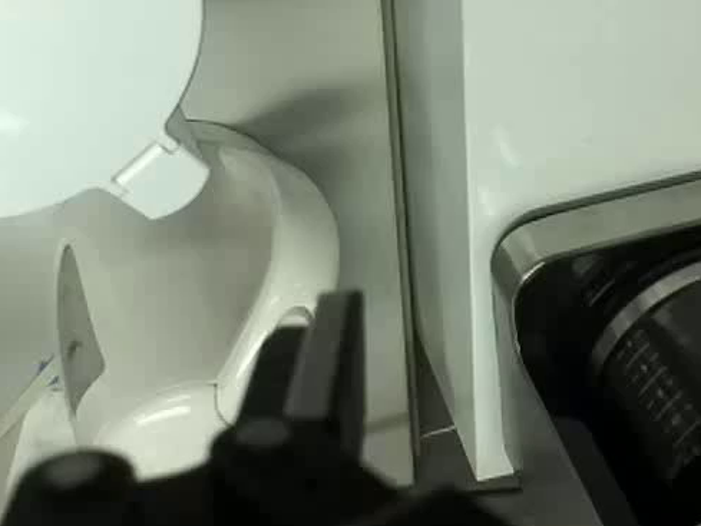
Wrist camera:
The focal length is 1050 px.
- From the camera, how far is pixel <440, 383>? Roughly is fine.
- 32 in.
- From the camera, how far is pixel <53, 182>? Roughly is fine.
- 16 in.
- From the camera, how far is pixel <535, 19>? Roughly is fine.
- 23 in.
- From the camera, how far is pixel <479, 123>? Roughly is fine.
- 24 in.
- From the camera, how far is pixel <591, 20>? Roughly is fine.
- 23 in.
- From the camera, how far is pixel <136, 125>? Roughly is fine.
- 16 in.
